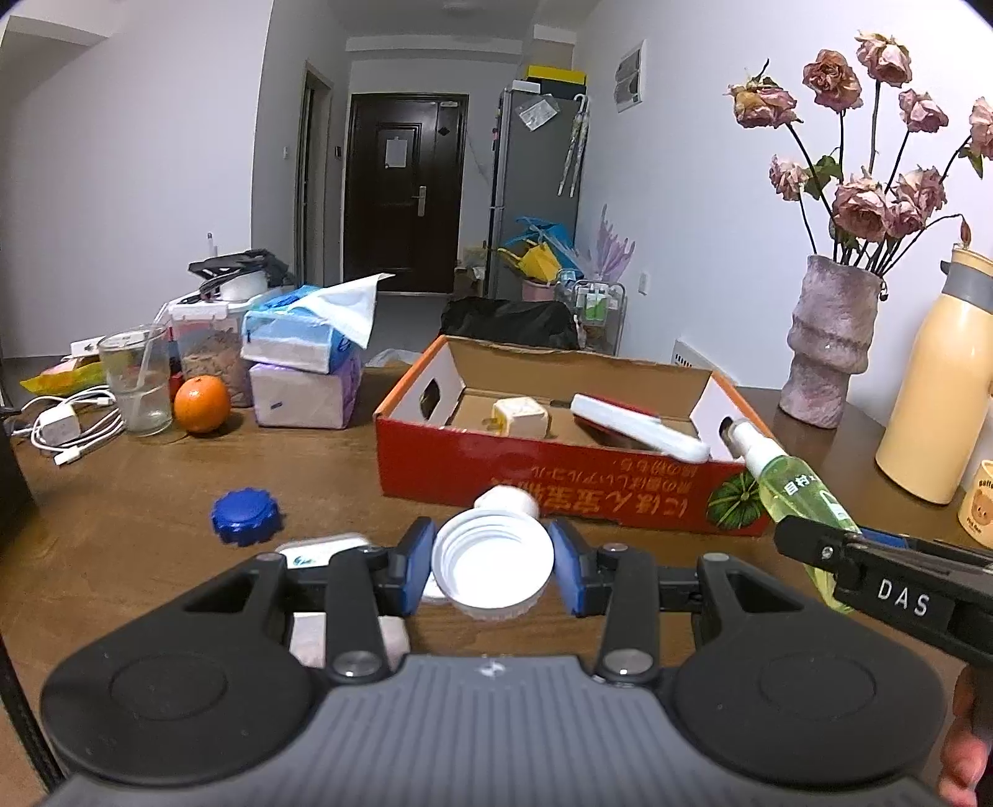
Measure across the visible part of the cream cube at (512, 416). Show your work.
Physical size ≈ 5.7 cm
Edge pixels: (491, 414), (549, 420)
Size in pixels = √((549 - 491)² + (420 - 414)²) = 58 px
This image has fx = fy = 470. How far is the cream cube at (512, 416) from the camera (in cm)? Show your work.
Distance = focal length × physical size / size in pixels = 470 × 5.7 / 58 = 46.2 cm
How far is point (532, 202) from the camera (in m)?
2.753
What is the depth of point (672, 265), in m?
1.566
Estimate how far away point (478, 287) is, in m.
3.788
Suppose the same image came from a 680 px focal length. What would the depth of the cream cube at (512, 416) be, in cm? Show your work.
Distance = focal length × physical size / size in pixels = 680 × 5.7 / 58 = 66.8 cm
